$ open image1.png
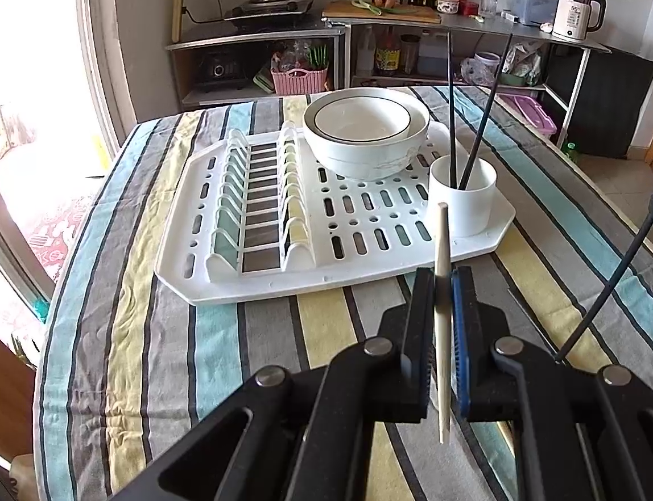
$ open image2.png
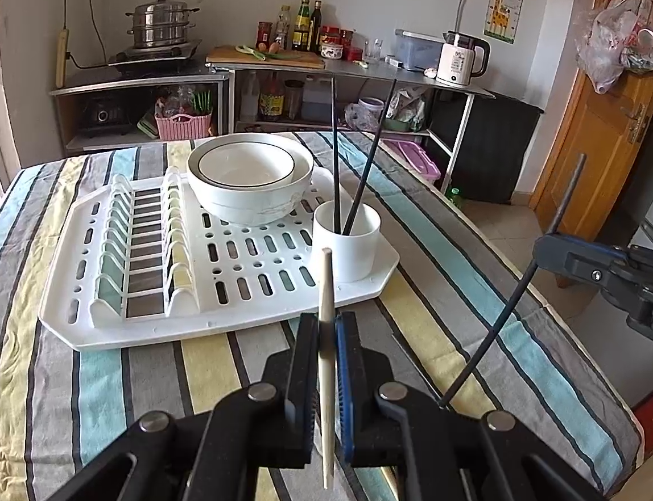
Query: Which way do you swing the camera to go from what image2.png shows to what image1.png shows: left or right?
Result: left
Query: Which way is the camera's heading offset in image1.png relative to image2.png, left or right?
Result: left
